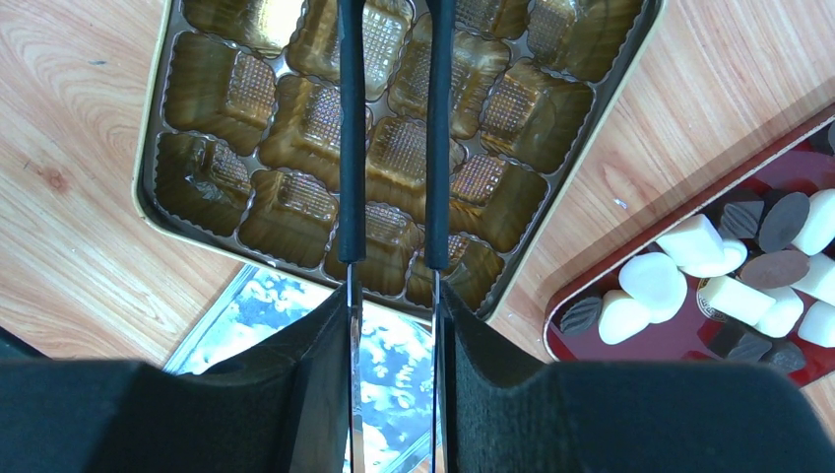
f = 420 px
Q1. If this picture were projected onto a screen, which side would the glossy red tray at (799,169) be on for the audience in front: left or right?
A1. Right

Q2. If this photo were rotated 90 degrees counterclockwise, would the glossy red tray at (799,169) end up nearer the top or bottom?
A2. Top

